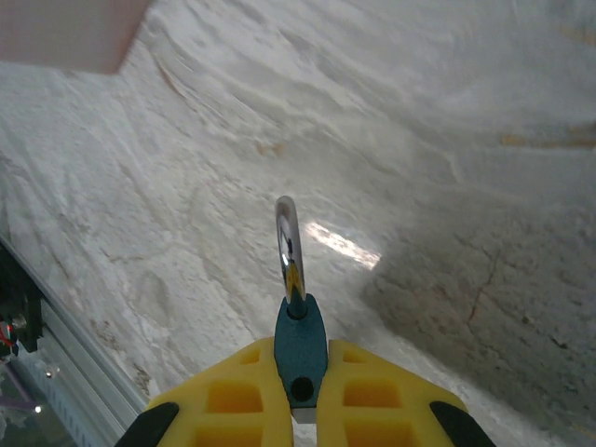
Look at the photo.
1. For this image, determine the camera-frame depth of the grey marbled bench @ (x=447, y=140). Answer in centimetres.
8.8
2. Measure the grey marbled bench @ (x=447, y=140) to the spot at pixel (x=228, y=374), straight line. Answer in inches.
2.9
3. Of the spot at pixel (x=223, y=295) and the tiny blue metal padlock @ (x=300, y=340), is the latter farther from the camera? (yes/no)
No
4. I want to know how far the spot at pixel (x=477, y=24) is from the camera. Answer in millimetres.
80
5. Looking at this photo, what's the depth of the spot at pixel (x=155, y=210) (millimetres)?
171
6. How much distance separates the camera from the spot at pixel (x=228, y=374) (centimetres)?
7.4
